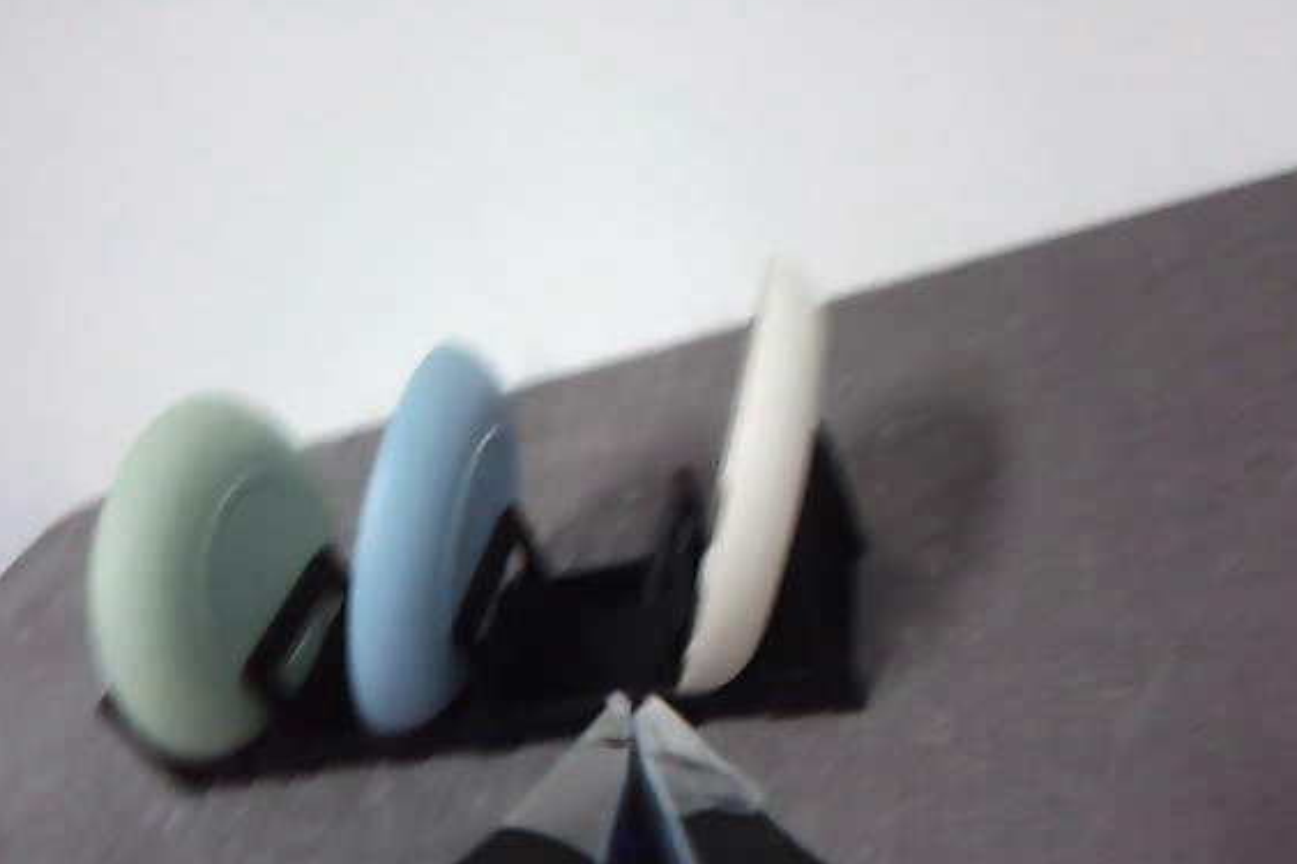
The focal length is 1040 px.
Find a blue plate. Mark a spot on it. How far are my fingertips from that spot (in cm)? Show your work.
Where the fingertips would meet: at (634, 731), depth: about 13.4 cm
Blue plate: at (441, 489), depth: about 44.8 cm
Ahead = object depth - fingertip depth = 44.8 - 13.4 = 31.4 cm
Right of the fingertips: about -8.4 cm
Down from the fingertips: about -4.4 cm
Straight-line distance = sqrt(ahead^2 + right^2 + down^2) = sqrt(31.4^2 + (-8.4)^2 + (-4.4)^2) = 32.8 cm
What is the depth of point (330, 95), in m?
0.771
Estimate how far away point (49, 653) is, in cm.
83.5
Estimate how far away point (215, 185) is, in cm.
83.6
